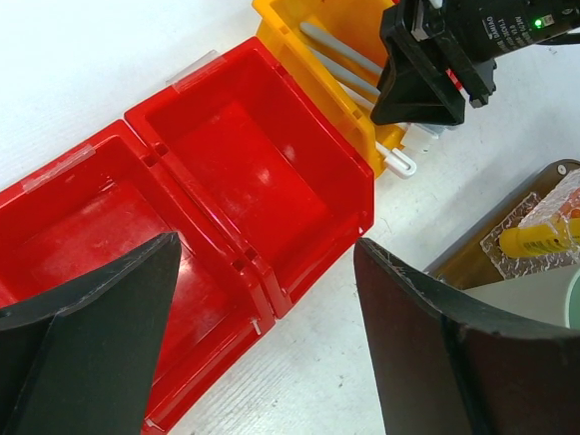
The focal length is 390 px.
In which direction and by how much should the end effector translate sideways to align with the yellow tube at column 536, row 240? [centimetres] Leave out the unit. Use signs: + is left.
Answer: -22.8
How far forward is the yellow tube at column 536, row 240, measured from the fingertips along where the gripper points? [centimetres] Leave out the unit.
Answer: 10.9
